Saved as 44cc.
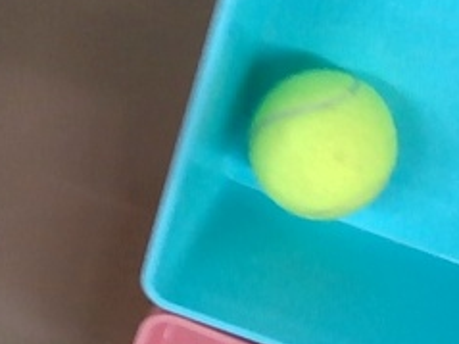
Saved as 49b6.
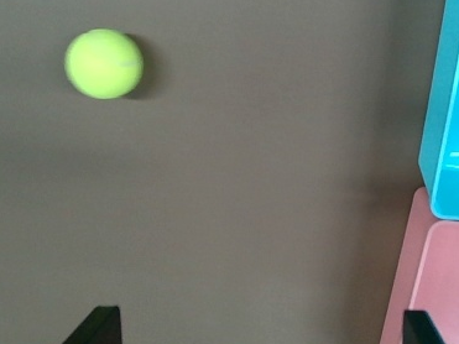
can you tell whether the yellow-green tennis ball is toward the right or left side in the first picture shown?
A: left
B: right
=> B
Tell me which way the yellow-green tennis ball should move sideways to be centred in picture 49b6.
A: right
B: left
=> A
